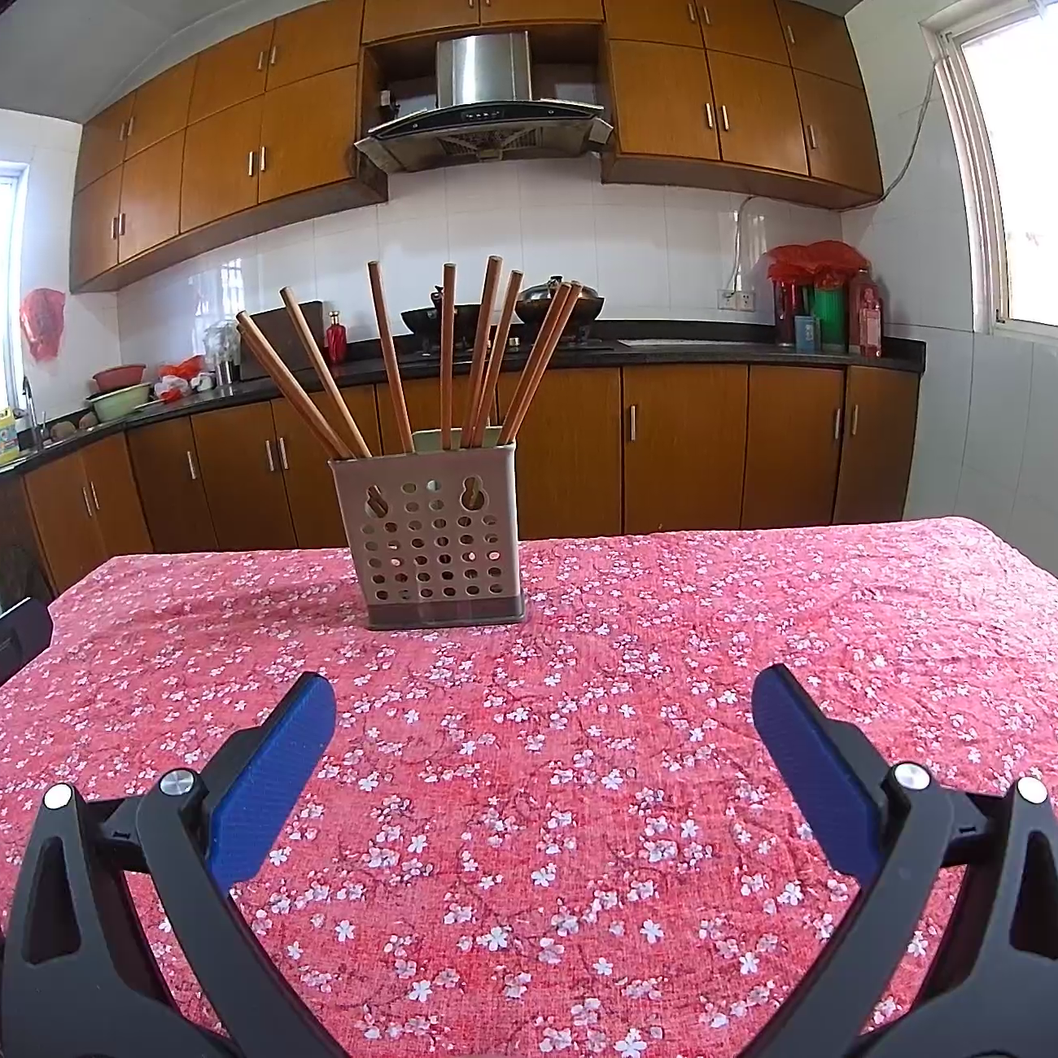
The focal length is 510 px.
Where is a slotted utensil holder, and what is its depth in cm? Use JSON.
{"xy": [430, 519], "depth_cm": 36.3}
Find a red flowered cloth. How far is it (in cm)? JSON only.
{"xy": [548, 839], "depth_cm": 21.4}
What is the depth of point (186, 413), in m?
1.49
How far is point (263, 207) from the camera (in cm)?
142.5
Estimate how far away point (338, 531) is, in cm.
167.0
